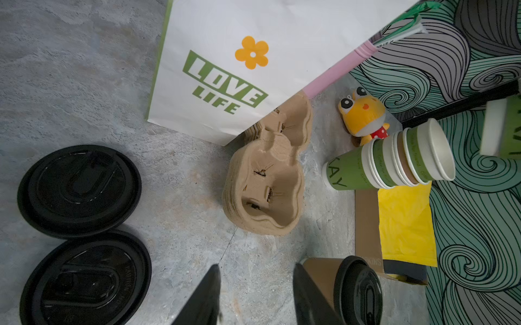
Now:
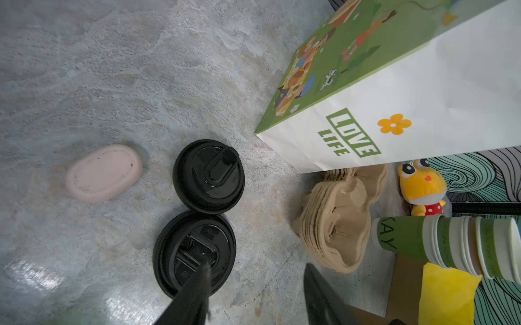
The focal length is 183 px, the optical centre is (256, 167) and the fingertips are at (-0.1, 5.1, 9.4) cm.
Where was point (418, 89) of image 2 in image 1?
out of view
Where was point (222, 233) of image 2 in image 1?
[118, 251]
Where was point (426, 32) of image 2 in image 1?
out of view
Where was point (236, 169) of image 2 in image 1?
[116, 171]
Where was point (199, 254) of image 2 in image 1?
[89, 287]
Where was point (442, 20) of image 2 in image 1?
out of view
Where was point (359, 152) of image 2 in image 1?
[249, 102]
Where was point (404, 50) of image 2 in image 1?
out of view
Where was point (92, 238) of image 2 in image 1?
out of view
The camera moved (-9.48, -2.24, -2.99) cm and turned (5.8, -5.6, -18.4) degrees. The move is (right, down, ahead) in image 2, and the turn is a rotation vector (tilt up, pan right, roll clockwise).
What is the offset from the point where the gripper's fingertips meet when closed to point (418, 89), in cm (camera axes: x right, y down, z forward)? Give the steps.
Same point in image 1: out of view, so can't triangulate
Depth ≈ 13.8 cm
Right of the camera ≈ 12.3 cm
Down from the camera ≈ -5.5 cm
Offset = (right, down, depth) - fingertips = (12.3, -5.5, 13.8) - (-0.1, 5.1, 9.4) = (12.4, -10.6, 4.4) cm
Would closing now pinch that exact spot? no
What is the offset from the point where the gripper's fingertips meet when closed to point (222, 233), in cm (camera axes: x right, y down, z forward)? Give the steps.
Same point in image 1: (118, 251)
Lens distortion: small
Corrected for the turn = (118, 251) rotated by (-5.8, 5.6, 18.4) degrees = (118, 223)
Parallax in x = 118 - 222 = -104 px
Pixels from centre = 118 - 256 = -138 px
Depth = (focal length × move right - pixels from centre × move ahead) / parallax = (183 × (-9.48) - (-138) × (-2.99)) / (-104) = (-1734.84 - 412.62) / (-104) = -2147.46 / (-104) = 20.6 cm
Right of the camera ≈ -3.8 cm
Down from the camera ≈ 7.0 cm
Offset = (right, down, depth) - fingertips = (-3.8, 7.0, 20.6) - (-0.1, 5.1, 9.4) = (-3.7, 1.9, 11.2) cm
Would closing now pinch that exact spot? no
